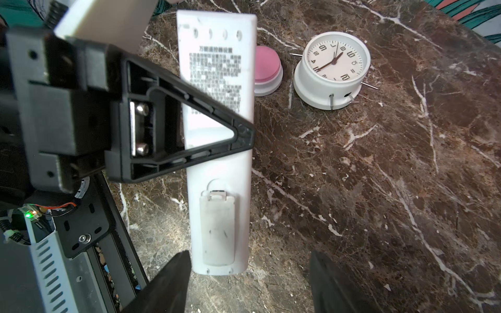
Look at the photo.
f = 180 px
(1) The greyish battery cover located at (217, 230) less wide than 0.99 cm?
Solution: nope
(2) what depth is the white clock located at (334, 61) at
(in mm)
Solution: Maybe 279 mm.
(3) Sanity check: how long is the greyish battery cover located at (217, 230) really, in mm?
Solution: I make the greyish battery cover located at (217, 230) about 59 mm.
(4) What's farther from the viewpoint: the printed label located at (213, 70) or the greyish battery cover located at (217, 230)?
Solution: The greyish battery cover is farther.
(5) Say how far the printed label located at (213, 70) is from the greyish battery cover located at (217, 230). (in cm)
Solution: roughly 10 cm
